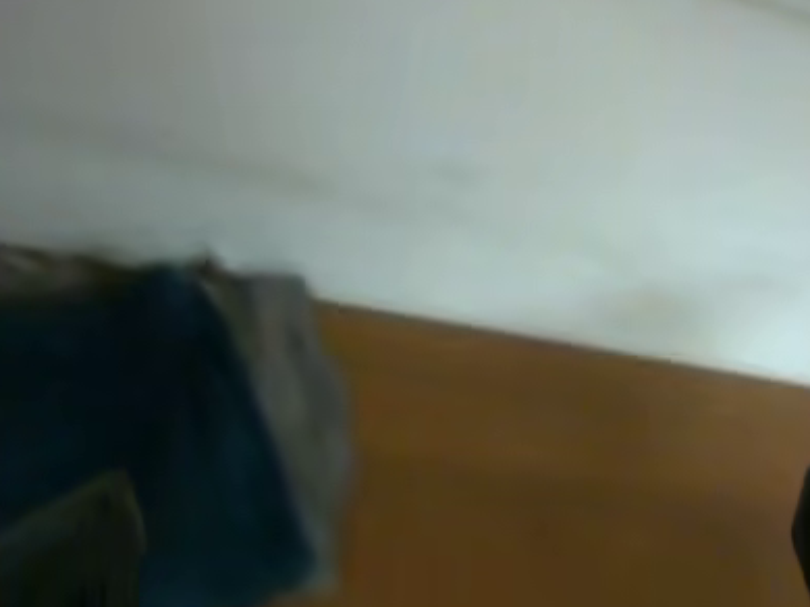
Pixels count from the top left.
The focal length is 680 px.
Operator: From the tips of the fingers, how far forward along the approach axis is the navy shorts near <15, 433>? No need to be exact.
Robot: Looks like 10 inches.
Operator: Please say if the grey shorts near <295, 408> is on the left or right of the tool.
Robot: Going by the photo, left.
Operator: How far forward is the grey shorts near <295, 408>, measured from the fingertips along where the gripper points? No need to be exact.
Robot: Roughly 14 inches ahead of the tips.
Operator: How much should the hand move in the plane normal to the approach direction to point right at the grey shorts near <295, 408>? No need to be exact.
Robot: Move the gripper 5 inches left and 10 inches down.
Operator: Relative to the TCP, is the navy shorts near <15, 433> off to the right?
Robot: Nope
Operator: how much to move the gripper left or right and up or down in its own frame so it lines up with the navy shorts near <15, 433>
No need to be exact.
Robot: The sideways and vertical offset from the gripper's axis to the navy shorts near <15, 433> is 11 inches left and 8 inches down.
